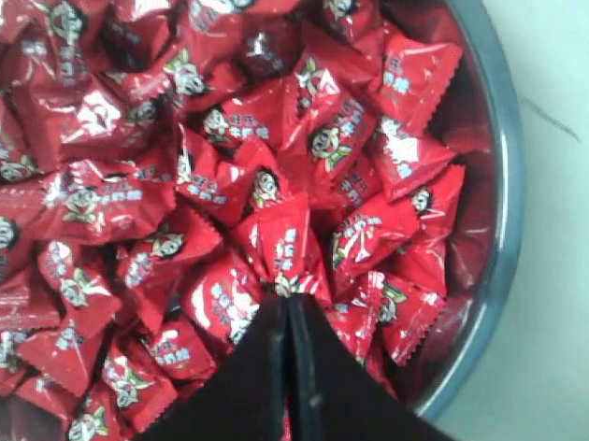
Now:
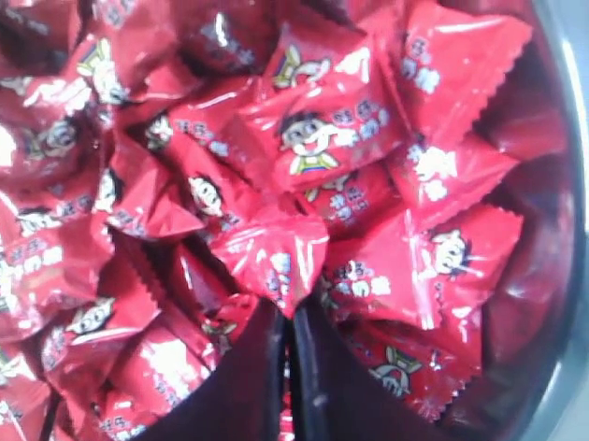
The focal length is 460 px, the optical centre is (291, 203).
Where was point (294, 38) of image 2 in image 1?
[312, 53]
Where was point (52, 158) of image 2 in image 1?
[140, 127]
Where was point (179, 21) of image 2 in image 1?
[244, 35]
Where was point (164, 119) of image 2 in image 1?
[216, 107]
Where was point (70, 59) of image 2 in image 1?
[157, 61]
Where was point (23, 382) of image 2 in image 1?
[99, 300]
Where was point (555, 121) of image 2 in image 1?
[480, 110]
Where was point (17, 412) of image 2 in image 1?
[79, 338]
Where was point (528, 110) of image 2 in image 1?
[465, 105]
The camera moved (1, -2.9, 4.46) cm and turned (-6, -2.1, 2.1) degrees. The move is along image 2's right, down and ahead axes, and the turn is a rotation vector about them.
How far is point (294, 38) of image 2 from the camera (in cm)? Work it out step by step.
Match in image 1: (312, 53)
Lens distortion: small
With the camera's turn undone = (312, 53) rotated by (6, 2.1, -2.1) degrees = (323, -4)
Disparity in y = -4 - 38 = -42 px
Pixels from centre = -4 - 203 = -207 px
Depth = (focal length * move down - pixels from centre * move ahead) / disparity = (460 * (-2.9) - (-207) * 4.46) / (-42) = (-1334 - (-923.22)) / (-42) = -410.78 / (-42) = 9.8 cm
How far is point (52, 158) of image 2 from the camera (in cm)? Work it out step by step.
Match in image 1: (140, 127)
Lens distortion: small
With the camera's turn undone = (140, 127) rotated by (6, 2.1, -2.1) degrees = (152, 83)
Disparity in x = 152 - 52 = 100 px
Pixels from centre = 152 - 291 = -139 px
Depth = (focal length * move right - pixels from centre * move ahead) / disparity = (460 * 1 - (-139) * 4.46) / 100 = (460 - (-619.94)) / 100 = 1079.94 / 100 = 10.8 cm
